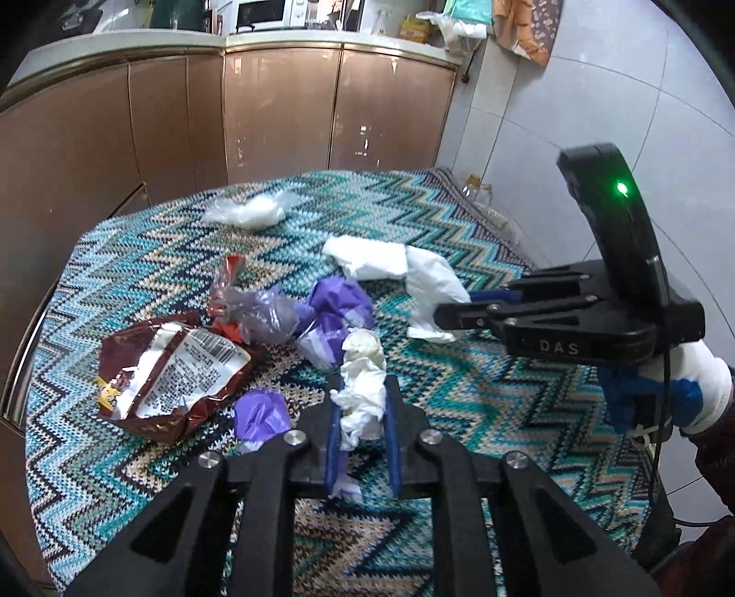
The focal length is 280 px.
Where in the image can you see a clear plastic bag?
[250, 211]

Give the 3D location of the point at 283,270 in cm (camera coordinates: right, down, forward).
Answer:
(-7.1, -3.4, 24.3)

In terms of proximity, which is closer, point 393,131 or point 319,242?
point 319,242

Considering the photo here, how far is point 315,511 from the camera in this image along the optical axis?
12.4 centimetres

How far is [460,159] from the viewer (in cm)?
90.3

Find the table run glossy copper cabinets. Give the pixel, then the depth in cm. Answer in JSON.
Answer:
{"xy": [275, 109], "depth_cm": 84.0}

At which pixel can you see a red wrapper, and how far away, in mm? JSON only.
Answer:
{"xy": [229, 275], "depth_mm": 203}

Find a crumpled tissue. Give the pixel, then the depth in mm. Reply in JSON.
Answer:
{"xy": [362, 381], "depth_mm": 113}

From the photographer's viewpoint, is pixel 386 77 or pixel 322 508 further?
pixel 386 77

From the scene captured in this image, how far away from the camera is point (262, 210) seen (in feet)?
0.851

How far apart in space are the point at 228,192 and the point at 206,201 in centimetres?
3.4

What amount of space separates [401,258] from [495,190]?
87.4 cm

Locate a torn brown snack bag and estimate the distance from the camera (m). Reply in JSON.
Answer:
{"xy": [169, 372], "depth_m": 0.145}

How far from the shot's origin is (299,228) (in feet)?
0.942

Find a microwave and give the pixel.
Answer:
[266, 14]

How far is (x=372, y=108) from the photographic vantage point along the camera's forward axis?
88.1 centimetres

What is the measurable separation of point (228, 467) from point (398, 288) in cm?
20.8

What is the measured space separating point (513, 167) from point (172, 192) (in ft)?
3.481

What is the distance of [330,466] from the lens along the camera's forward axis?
2.66 inches

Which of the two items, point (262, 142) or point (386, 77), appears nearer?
point (386, 77)

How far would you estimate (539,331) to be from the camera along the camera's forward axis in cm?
11.4

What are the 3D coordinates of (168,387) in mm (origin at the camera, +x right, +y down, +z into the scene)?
(-121, 49, 140)

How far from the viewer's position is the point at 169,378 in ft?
0.470
